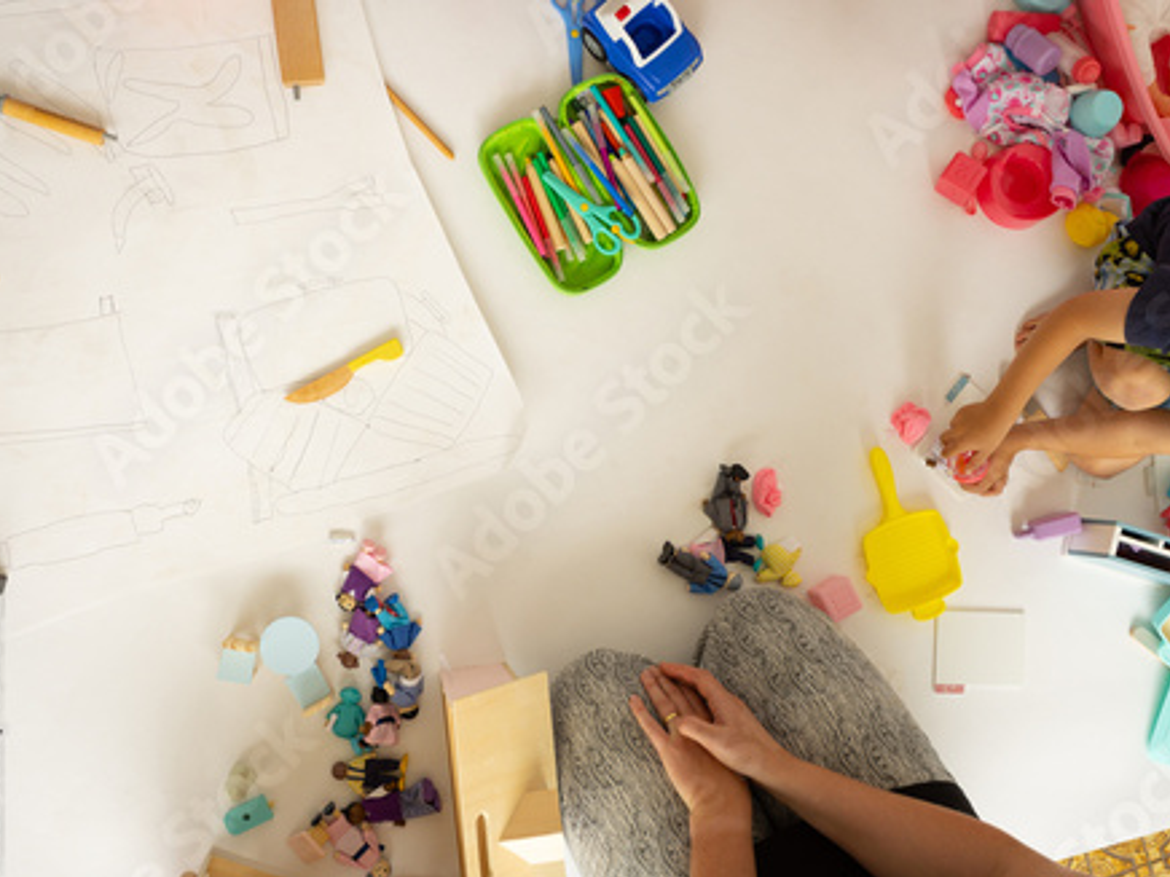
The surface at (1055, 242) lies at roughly 1.37 m from the camera.
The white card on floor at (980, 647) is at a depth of 1.30 m.
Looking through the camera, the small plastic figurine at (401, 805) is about 1.18 m away.
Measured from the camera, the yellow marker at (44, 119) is 1.16 m away.
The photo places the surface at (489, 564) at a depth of 1.24 m.
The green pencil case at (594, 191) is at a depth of 1.25 m.
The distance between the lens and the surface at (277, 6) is 1.21 m.
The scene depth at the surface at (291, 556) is 1.19 m.
